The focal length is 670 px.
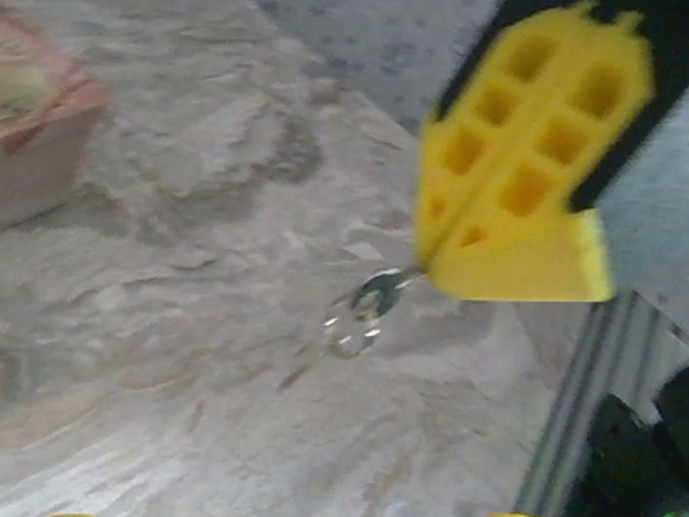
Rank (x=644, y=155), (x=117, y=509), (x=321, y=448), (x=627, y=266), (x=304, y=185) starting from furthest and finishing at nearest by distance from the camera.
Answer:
(x=304, y=185)
(x=321, y=448)
(x=117, y=509)
(x=627, y=266)
(x=644, y=155)

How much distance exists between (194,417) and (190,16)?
46.7cm

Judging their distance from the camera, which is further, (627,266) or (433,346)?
(433,346)

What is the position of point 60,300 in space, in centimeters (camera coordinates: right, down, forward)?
(-16.9, 2.5, 38.1)

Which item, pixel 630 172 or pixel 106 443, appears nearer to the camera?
pixel 630 172

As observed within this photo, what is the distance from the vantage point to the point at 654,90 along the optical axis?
0.133 metres

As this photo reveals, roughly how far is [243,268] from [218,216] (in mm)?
52

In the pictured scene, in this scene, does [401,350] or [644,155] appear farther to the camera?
[401,350]

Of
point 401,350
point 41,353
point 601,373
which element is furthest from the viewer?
point 601,373

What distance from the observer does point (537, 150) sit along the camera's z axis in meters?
0.146

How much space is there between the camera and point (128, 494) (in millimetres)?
326

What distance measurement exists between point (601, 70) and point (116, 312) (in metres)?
0.326

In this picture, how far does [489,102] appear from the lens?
158mm

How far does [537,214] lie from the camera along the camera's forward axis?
0.465ft

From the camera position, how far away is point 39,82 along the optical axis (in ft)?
1.208

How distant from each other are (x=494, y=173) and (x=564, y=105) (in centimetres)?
1.9

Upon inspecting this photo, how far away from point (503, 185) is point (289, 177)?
449 millimetres

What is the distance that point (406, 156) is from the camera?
0.720 meters

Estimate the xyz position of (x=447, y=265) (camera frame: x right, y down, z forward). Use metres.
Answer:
(0.023, 0.002, 0.154)

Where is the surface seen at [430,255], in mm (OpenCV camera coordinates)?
(20, -1, 158)

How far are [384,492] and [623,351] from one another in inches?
14.67

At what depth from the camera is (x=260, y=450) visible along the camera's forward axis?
386 millimetres

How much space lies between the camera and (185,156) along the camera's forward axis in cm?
53.1
